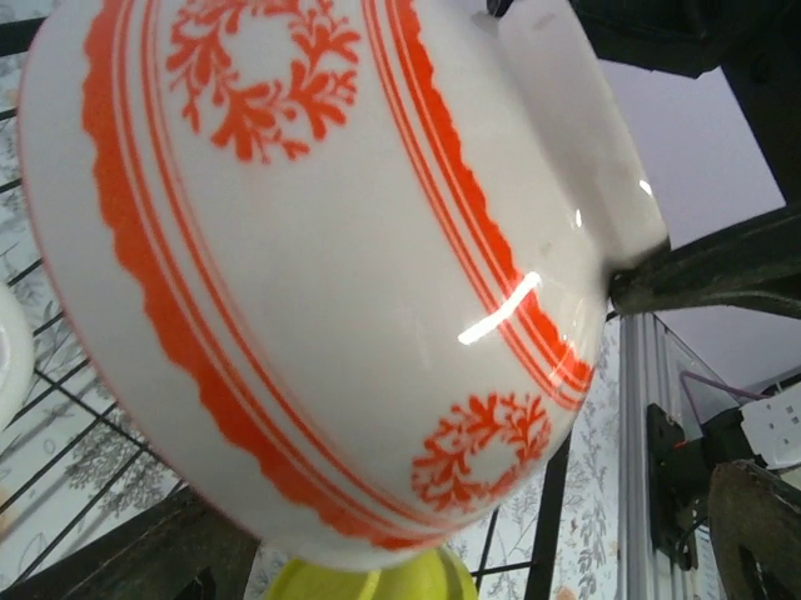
Operator question: how far should I jog the arm left/right and up/down to center on the white bowl at 342,203? Tell me briefly.
0.015 meters to the left and 0.056 meters up.
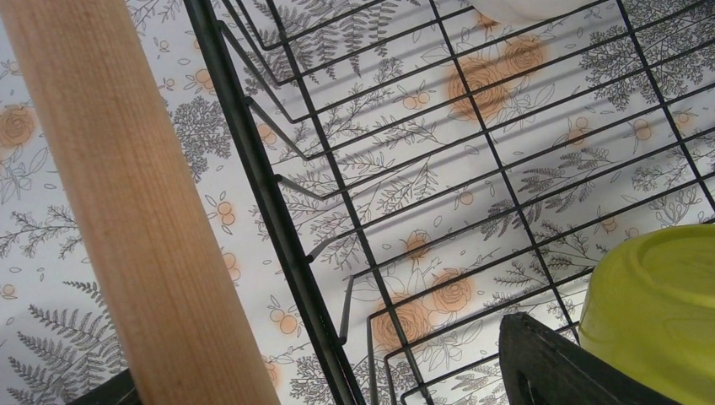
Operator question: how far should I jog the arm left/right and up/down to center on the rack at 256,41? Tell me briefly.
0.078 meters to the left and 0.065 meters up.
